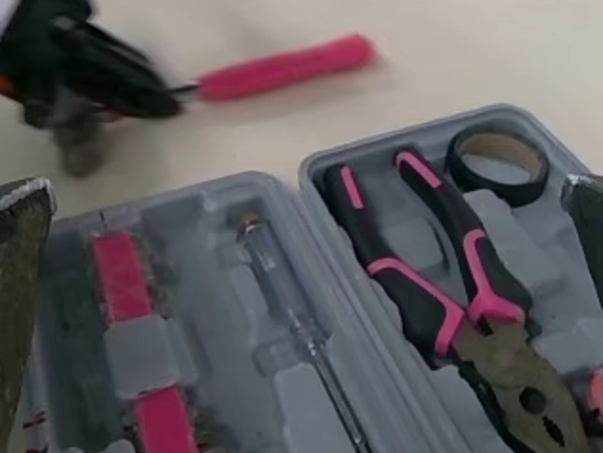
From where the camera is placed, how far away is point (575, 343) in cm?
28.2

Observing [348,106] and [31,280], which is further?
[348,106]

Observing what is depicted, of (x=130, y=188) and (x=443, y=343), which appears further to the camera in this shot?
(x=130, y=188)

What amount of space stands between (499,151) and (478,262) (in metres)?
0.074

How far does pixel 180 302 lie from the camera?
292mm

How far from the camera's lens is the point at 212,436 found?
255 mm

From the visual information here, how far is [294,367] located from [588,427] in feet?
0.324

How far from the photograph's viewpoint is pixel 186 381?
26.5 cm

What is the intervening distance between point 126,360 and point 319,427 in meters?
0.071

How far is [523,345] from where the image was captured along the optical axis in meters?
0.275

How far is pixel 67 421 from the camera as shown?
25.4 cm

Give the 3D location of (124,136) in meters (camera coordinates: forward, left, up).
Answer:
(0.377, 0.091, 0.046)

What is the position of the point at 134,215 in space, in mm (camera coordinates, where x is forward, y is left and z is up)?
(314, 71, 5)

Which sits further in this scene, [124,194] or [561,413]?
[124,194]

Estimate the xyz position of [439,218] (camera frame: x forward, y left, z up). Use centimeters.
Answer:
(32.3, -5.7, 0.4)

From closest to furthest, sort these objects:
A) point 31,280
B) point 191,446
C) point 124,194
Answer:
point 31,280 < point 191,446 < point 124,194

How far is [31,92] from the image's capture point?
0.342 meters

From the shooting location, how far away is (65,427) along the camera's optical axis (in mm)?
252

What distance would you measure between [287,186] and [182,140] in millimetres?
62

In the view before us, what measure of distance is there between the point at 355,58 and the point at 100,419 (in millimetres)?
244

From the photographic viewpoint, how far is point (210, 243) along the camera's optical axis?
0.315 meters

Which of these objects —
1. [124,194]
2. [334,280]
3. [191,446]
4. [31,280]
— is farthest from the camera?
[124,194]

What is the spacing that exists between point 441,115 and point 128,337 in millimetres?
208
